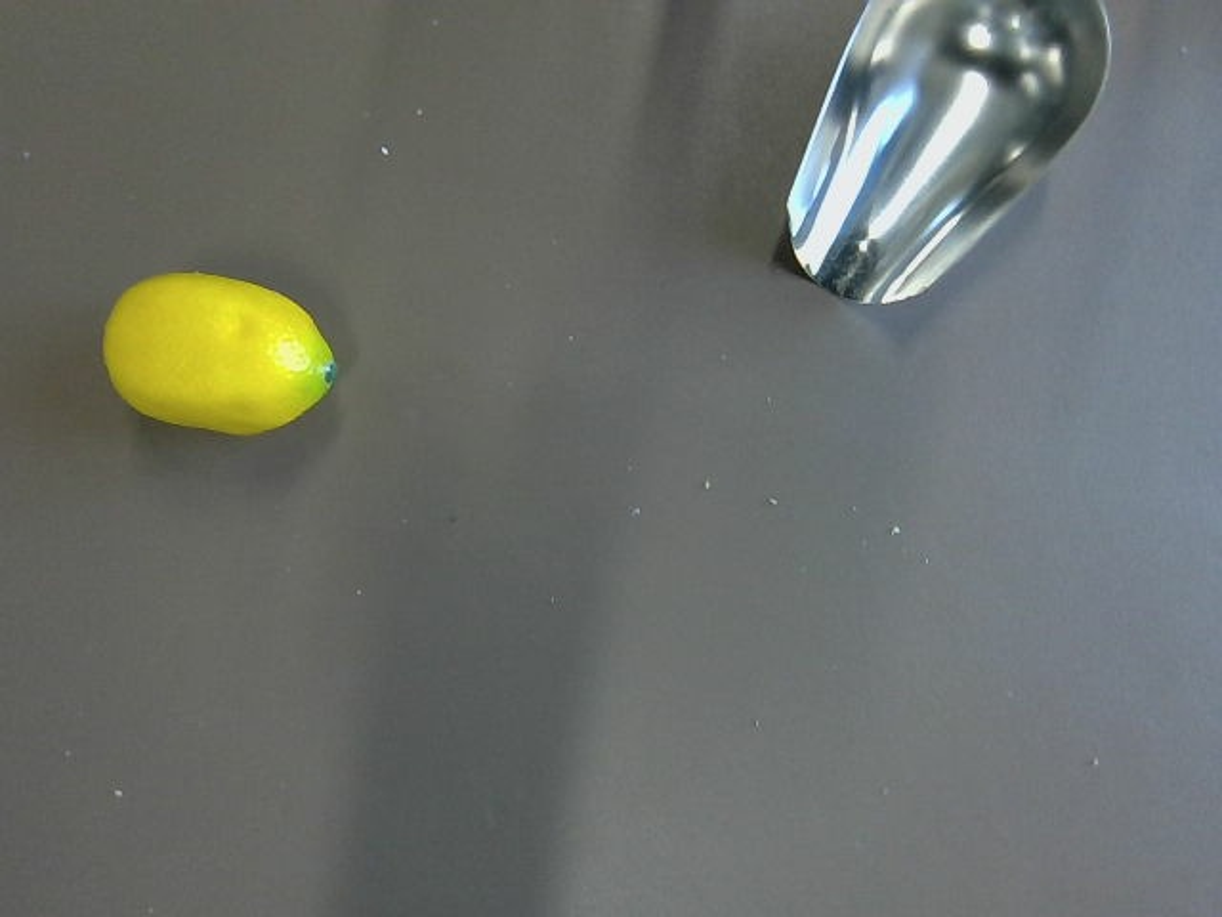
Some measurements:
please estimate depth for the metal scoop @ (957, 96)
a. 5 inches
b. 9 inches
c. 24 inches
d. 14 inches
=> d
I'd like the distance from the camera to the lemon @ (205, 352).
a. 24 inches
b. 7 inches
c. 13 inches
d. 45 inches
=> c
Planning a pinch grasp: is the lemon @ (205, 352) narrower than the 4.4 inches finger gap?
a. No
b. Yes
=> b
